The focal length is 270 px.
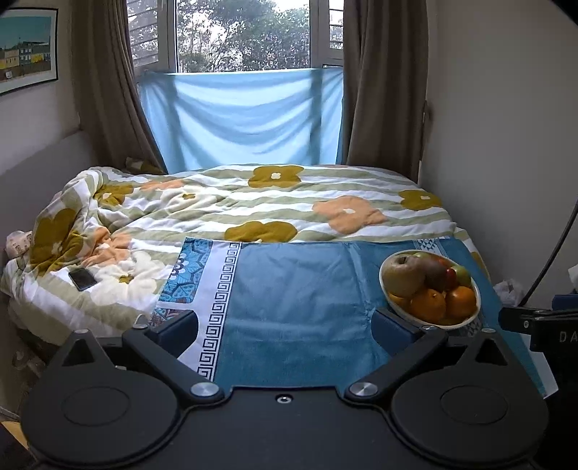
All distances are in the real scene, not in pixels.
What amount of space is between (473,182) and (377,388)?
1.322m

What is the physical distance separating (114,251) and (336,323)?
0.857 metres

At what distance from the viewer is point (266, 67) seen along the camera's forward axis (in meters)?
1.347

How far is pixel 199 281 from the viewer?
18.63 inches

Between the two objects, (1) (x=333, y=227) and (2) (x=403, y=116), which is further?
(2) (x=403, y=116)

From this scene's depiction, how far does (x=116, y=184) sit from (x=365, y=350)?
4.613 ft

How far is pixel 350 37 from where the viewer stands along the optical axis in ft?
3.675

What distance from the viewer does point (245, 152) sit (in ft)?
5.396

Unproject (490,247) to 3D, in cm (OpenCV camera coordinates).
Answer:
(89.5, -1.7, 92.1)

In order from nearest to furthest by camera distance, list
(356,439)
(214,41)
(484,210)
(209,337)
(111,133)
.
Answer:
(356,439) < (209,337) < (484,210) < (214,41) < (111,133)

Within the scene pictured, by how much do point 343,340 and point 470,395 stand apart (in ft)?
1.102

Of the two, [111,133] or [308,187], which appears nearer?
[308,187]

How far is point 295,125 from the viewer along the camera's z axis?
5.161ft

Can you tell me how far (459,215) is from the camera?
114.5cm

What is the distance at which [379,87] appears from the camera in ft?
4.103

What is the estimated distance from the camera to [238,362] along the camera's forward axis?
343 millimetres

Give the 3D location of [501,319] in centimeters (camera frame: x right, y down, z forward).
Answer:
(16.5, 5.2, 15.0)

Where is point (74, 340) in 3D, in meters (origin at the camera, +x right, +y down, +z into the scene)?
(-0.077, 0.033, 0.073)

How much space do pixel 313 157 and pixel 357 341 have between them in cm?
153.0

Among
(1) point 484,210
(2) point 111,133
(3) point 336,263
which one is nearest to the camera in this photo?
(3) point 336,263

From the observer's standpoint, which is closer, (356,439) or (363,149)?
(356,439)

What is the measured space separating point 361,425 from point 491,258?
1235 mm

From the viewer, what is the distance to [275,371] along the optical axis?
0.333 metres
